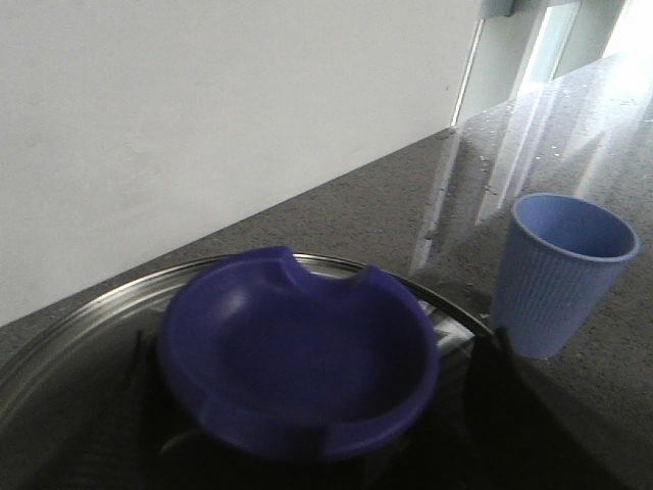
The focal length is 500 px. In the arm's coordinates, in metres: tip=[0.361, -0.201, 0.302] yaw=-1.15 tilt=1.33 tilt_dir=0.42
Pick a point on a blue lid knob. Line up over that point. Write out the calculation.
Blue lid knob: pixel (296, 356)
Spot straight below the gripper: (325, 367)
Gap right in the picture ≈ -0.007 m
Gap up in the picture ≈ 0.000 m
Picture right, in the arm's axes = (cos(yaw), sin(yaw)) = (cos(-1.15), sin(-1.15)) = (0.408, -0.913)
Picture up, in the arm's axes = (-sin(yaw), cos(yaw)) = (0.913, 0.408)
Move = gap right × picture right + gap up × picture up = -0.007 × (0.408, -0.913) + 0.000 × (0.913, 0.408) = (-0.003, 0.006) m
New position = tip + move = (0.361, -0.201) + (-0.003, 0.006) = (0.358, -0.195) m
Distance to move = √((-0.003)² + 0.006²) = 0.007 m
Lined up before the move (within 0.02 m)? 0.007 < 0.02, so yes
